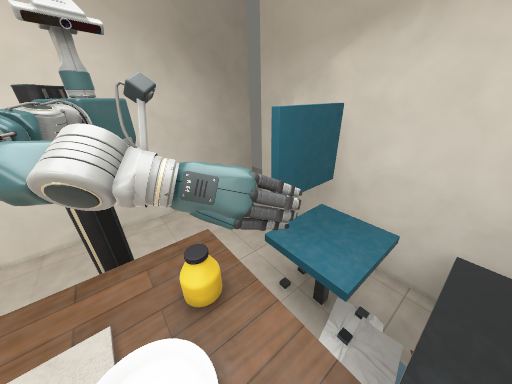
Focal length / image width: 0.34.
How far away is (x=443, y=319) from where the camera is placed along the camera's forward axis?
2.283 feet

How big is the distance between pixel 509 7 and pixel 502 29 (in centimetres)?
7.0

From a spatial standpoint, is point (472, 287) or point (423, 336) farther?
point (472, 287)

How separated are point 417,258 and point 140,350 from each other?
1574 mm

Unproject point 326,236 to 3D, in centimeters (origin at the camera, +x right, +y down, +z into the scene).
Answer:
(39.2, 24.7, 108.4)

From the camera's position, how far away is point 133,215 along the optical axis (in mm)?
2150

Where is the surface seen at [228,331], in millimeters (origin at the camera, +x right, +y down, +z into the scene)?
(-67, 338, 473)

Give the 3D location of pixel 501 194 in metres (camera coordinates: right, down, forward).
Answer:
(1.161, 0.012, 0.923)

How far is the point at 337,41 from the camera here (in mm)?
1288

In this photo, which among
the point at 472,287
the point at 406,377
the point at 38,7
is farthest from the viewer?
the point at 472,287

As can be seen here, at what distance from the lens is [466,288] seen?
804 mm

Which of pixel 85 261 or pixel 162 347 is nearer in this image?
pixel 162 347

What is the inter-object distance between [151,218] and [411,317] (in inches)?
97.33

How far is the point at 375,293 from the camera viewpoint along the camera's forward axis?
52.89 inches

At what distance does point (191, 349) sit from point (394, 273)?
1565mm

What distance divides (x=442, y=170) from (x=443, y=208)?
0.22m

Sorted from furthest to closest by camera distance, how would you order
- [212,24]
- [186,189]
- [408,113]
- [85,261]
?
[212,24] > [85,261] > [408,113] > [186,189]

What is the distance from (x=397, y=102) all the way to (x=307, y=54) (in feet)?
2.48

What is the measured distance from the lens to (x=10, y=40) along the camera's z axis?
4.318 ft

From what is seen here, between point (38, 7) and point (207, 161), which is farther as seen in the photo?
point (207, 161)

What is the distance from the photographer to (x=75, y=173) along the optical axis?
0.17 m

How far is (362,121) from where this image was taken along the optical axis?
130.7cm

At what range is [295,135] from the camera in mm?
911
